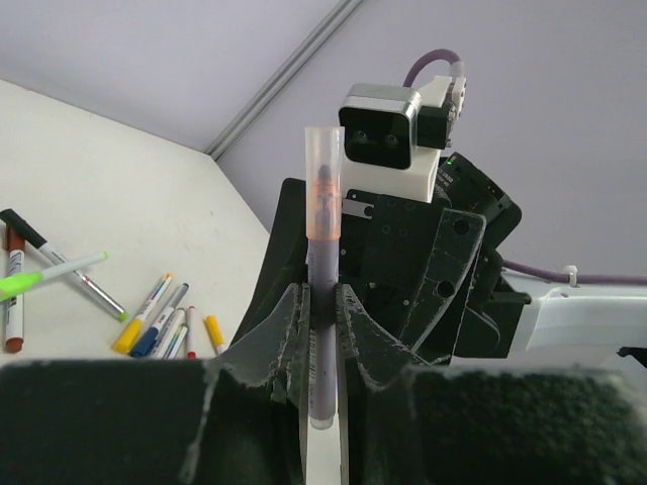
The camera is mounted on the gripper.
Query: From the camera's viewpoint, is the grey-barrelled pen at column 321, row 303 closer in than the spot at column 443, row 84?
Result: yes
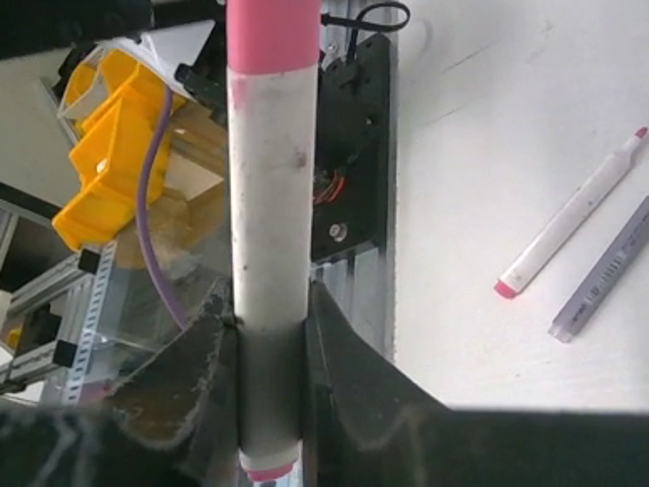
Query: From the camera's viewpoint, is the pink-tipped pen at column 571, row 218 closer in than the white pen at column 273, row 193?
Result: no
